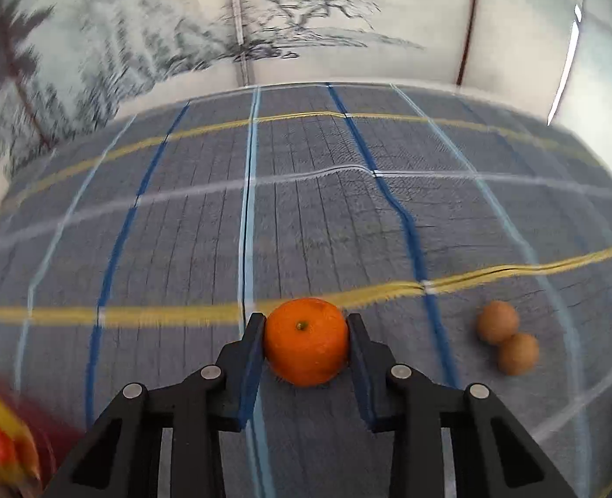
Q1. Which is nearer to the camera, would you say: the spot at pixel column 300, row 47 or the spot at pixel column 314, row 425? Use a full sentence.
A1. Of the spot at pixel column 314, row 425 and the spot at pixel column 300, row 47, the one nearer the lens is the spot at pixel column 314, row 425.

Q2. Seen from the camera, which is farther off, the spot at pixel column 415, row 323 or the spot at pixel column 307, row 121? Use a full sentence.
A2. For the spot at pixel column 415, row 323 versus the spot at pixel column 307, row 121, the deeper object is the spot at pixel column 307, row 121.

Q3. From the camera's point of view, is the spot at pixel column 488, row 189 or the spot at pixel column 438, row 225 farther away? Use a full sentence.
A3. Comparing the spot at pixel column 488, row 189 and the spot at pixel column 438, row 225, the more distant object is the spot at pixel column 488, row 189.

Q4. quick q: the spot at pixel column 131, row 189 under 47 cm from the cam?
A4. yes

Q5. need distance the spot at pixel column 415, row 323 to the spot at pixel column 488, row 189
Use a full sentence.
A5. The Euclidean distance from the spot at pixel column 415, row 323 to the spot at pixel column 488, row 189 measures 16.0 cm.

